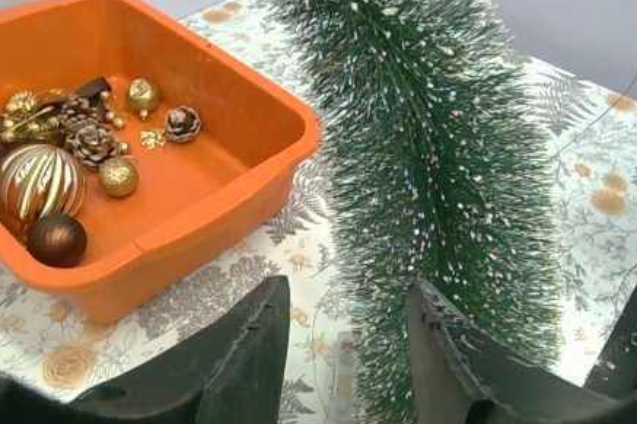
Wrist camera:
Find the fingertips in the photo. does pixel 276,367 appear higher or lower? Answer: In the photo, pixel 276,367 appears lower than the fingertips.
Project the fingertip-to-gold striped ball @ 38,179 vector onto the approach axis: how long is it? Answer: Roughly 26.3 centimeters.
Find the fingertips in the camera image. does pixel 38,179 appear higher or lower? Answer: Pixel 38,179 is higher in the camera image.
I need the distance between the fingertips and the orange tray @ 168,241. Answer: The fingertips are 29.1 centimeters from the orange tray.
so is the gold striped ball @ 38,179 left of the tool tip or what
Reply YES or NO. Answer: YES
